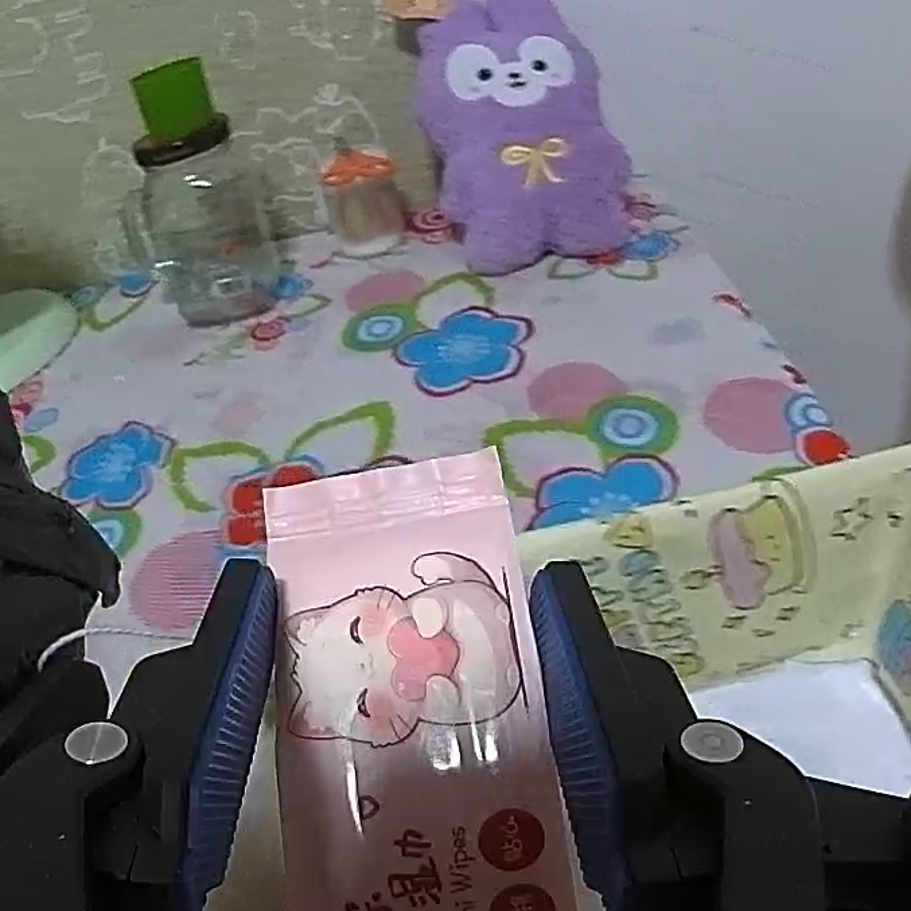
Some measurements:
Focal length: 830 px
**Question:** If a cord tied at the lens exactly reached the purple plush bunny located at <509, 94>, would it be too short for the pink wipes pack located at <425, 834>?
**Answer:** no

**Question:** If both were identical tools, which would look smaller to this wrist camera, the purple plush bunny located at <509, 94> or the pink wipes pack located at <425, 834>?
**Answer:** the purple plush bunny

